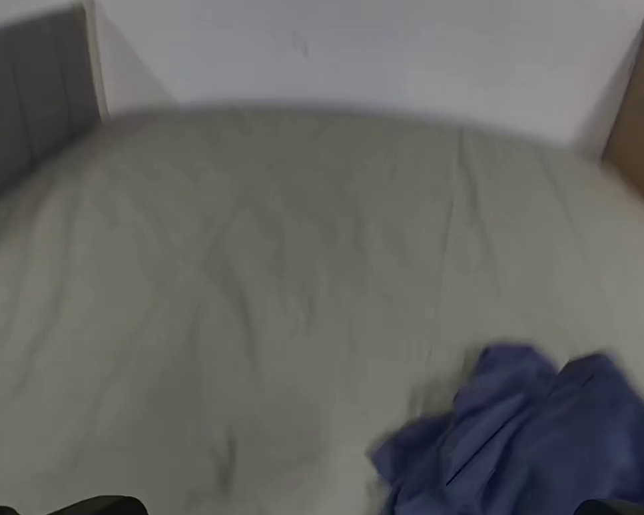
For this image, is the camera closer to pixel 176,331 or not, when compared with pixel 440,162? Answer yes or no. yes
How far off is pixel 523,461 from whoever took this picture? approx. 17.4 centimetres
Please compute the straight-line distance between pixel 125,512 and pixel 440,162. approx. 70.5 centimetres
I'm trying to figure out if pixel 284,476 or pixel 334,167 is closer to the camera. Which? pixel 284,476
